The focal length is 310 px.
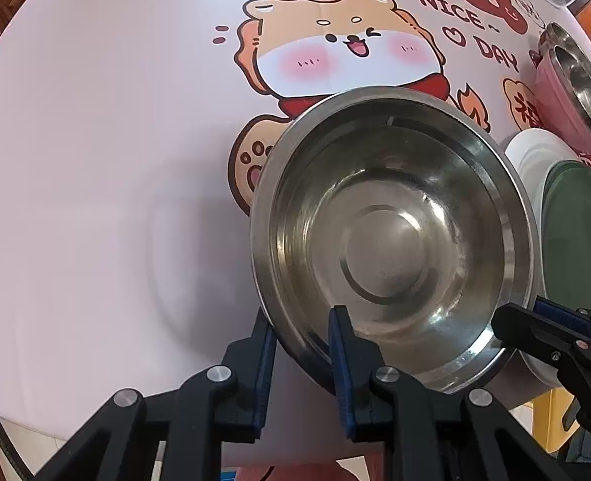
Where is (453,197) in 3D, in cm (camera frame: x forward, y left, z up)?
(16.3, -9.3, 2.5)

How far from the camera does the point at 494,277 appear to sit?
0.147m

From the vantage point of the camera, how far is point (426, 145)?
0.498 ft

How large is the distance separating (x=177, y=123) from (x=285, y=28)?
11.3cm

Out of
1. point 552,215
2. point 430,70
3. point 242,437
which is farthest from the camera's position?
point 430,70

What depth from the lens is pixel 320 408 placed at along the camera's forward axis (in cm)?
15.2

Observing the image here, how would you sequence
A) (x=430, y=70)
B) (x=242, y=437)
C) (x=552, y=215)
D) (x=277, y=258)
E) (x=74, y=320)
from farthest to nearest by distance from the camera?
(x=430, y=70) > (x=552, y=215) > (x=74, y=320) > (x=277, y=258) > (x=242, y=437)

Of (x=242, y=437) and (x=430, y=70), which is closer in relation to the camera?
(x=242, y=437)

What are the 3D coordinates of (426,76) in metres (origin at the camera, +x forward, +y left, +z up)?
(0.206, -0.106, 0.132)

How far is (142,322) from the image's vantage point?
14.4 cm

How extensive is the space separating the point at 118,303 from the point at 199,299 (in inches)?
1.85

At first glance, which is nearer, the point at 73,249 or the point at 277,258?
the point at 277,258

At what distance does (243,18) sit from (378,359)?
0.240 metres

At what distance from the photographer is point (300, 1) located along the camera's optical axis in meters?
0.203

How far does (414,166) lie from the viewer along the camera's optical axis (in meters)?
0.161

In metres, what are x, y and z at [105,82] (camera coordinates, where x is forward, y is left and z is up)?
(0.164, 0.133, 0.110)

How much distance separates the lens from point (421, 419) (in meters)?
0.060

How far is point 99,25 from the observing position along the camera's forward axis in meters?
0.171

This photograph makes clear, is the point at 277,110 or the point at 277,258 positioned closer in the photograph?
the point at 277,258

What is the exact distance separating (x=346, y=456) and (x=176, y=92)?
0.248 metres

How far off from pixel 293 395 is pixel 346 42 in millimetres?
244

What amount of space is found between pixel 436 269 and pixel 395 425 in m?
0.125

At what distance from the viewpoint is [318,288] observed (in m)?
0.157
